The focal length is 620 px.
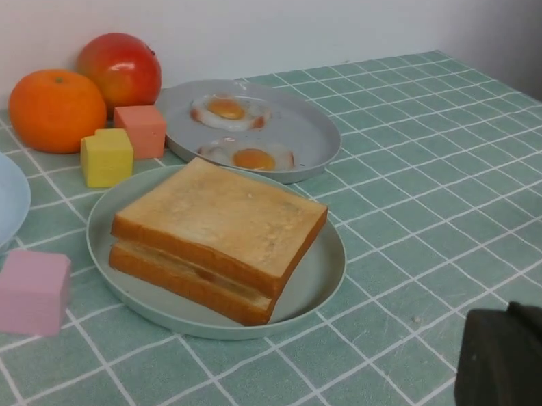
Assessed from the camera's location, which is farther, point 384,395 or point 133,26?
point 133,26

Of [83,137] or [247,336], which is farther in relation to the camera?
[83,137]

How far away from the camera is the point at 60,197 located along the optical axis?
1.554 ft

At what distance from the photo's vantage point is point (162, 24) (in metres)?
0.629

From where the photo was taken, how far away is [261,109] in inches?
26.31

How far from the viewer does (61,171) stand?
0.504 meters

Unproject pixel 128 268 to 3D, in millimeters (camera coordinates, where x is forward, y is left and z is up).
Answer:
(407, 94, -44)

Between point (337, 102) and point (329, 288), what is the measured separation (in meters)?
0.365

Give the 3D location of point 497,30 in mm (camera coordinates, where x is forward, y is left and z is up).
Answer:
(1066, -389, 297)

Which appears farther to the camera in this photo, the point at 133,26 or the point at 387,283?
the point at 133,26

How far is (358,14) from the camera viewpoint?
0.815 meters

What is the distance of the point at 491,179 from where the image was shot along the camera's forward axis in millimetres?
646

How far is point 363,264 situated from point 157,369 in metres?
0.191

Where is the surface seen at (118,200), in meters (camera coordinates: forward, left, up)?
(0.464, 0.115, 0.002)

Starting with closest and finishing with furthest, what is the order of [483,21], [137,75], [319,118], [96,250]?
[96,250] < [137,75] < [319,118] < [483,21]

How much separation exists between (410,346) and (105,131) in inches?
11.39

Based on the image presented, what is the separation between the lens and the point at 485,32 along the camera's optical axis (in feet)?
3.422

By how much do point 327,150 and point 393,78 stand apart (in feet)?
0.968

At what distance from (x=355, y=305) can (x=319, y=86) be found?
0.407 m

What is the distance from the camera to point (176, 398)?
33.9cm

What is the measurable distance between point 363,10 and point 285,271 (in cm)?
54.0

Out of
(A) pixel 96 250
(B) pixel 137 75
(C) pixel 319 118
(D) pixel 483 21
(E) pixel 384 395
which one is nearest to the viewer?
(E) pixel 384 395

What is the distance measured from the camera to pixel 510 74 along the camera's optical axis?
118.2cm
